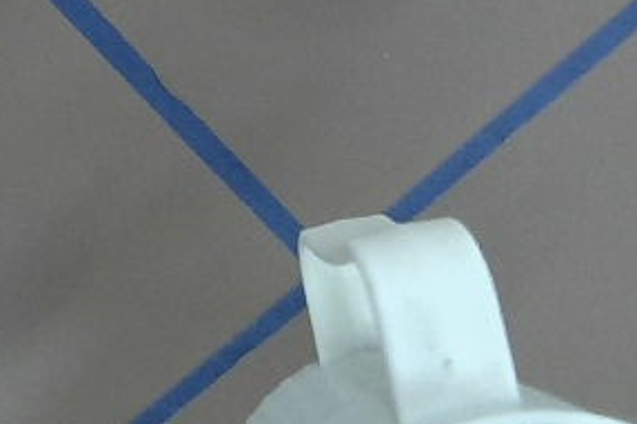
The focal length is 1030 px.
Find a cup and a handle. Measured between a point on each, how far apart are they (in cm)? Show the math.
Cup: at (411, 382), depth ≈ 15.5 cm
Handle: at (407, 294), depth ≈ 15.7 cm
Difference in the image plane ≈ 1.3 cm
Depth difference = 15.7 - 15.5 = 0.2 cm
Distance = sqrt(difference in the image plane^2 + depth difference^2) = sqrt(1.3^2 + 0.2^2) = 1.3 cm
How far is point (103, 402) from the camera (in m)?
0.39
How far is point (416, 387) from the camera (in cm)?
15.5
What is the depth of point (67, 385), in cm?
39.0
